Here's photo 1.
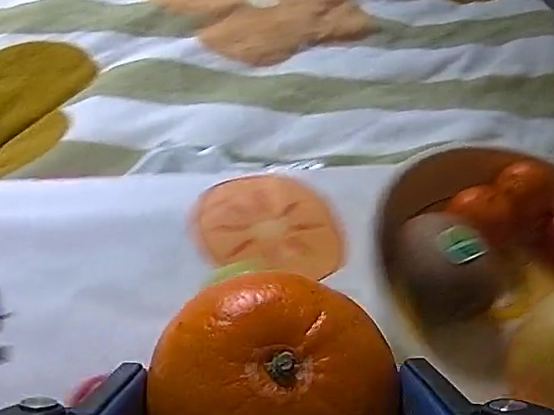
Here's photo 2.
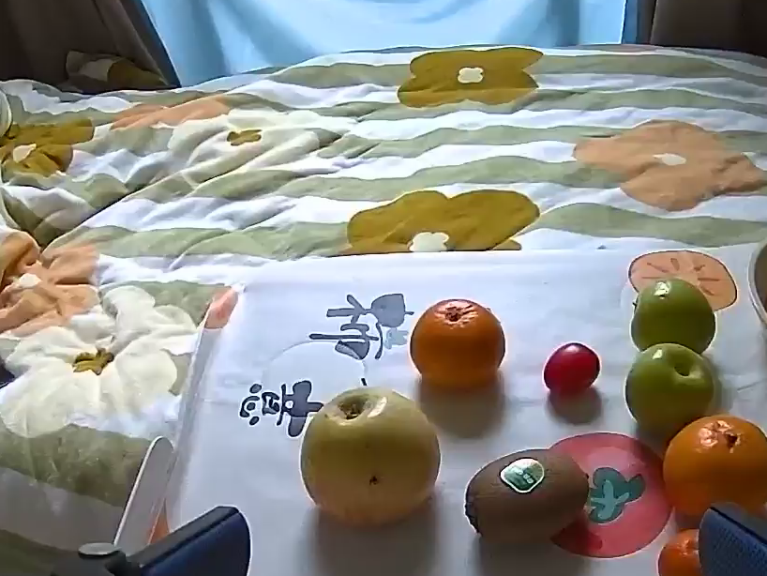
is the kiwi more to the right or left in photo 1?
Right.
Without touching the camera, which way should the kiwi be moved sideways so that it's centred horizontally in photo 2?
Left.
